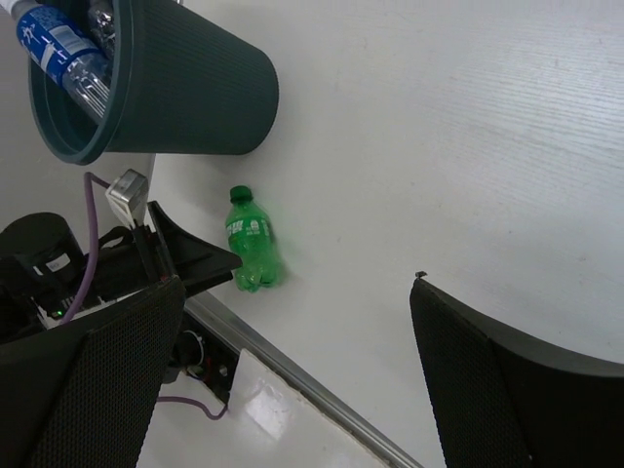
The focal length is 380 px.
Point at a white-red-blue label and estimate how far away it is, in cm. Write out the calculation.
Pixel: (49, 34)
Endpoints: (34, 60), (73, 23)
Size in pixels = √((73 − 34)² + (60 − 23)²) = 54 px
True size ≈ 6.0 cm
Depth = focal length × true size / size in pixels = 380 × 6.0 / 54 = 42.2 cm
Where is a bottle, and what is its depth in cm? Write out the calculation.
Pixel: (248, 224)
Endpoints: (243, 186), (261, 286)
Size in pixels = √((261 − 243)² + (286 − 186)²) = 102 px
True size ≈ 15.6 cm
Depth = focal length × true size / size in pixels = 380 × 15.6 / 102 = 58.1 cm
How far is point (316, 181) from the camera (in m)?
0.521
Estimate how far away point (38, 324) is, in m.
0.384
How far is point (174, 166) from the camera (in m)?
0.720
